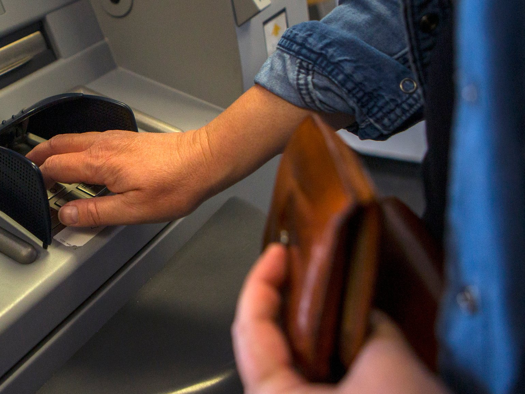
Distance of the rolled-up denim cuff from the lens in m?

0.596 m.

